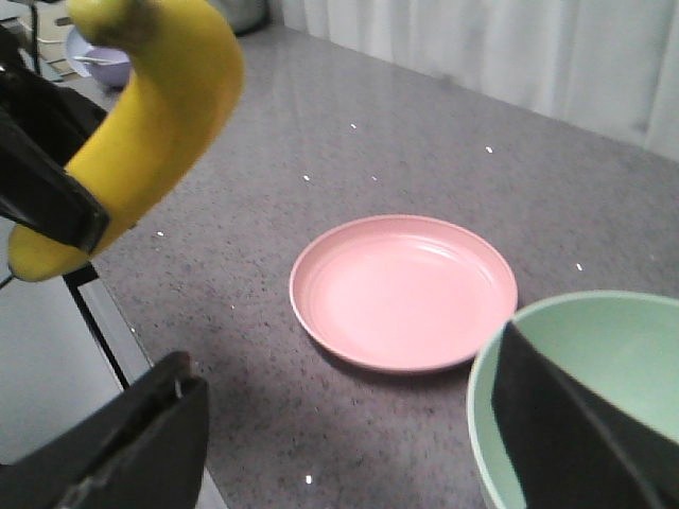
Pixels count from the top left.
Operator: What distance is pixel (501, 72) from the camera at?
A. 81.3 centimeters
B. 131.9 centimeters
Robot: A. 81.3 centimeters
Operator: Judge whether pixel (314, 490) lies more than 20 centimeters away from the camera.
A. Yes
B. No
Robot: A. Yes
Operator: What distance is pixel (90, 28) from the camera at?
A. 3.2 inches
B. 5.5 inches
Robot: B. 5.5 inches
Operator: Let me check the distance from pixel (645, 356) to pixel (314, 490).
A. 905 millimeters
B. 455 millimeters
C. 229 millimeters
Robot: C. 229 millimeters
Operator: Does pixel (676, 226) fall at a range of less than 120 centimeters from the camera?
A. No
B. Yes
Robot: B. Yes
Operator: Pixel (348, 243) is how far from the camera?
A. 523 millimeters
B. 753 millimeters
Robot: A. 523 millimeters
